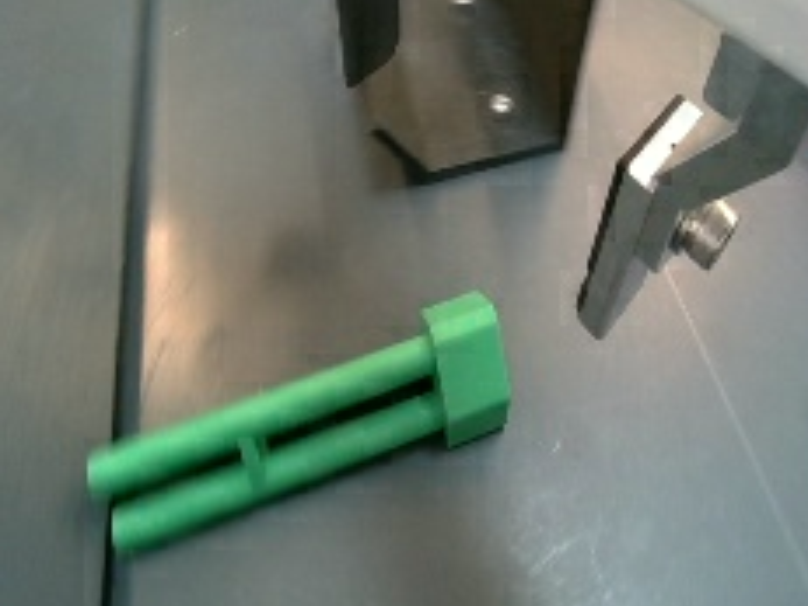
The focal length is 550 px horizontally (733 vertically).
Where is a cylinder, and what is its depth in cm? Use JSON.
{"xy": [127, 467], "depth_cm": 18.9}
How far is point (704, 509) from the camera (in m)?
0.213
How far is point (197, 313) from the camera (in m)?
0.249
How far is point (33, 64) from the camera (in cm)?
25.9
